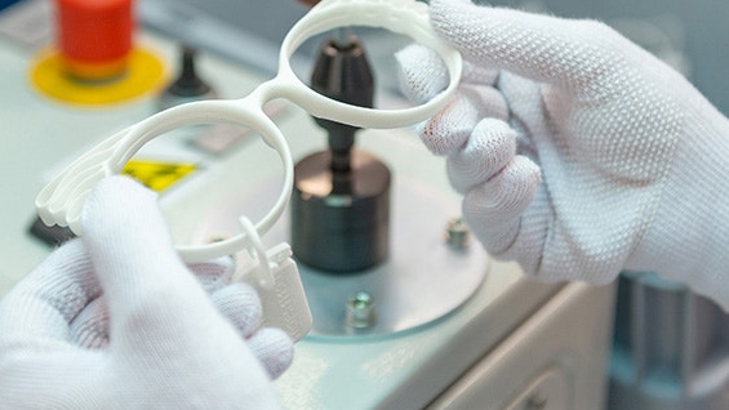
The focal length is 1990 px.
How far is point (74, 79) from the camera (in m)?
0.921
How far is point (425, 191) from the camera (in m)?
0.825
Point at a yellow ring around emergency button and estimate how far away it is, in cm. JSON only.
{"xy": [97, 90], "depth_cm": 91.3}
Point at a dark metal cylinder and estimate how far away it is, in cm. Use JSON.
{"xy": [341, 213], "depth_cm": 76.2}
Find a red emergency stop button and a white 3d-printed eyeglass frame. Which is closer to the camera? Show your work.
Red emergency stop button: pixel (96, 17), depth ≈ 90.2 cm
White 3d-printed eyeglass frame: pixel (249, 114), depth ≈ 64.4 cm
Depths: 64.4 < 90.2
Closer to the camera: white 3d-printed eyeglass frame
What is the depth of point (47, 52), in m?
0.945
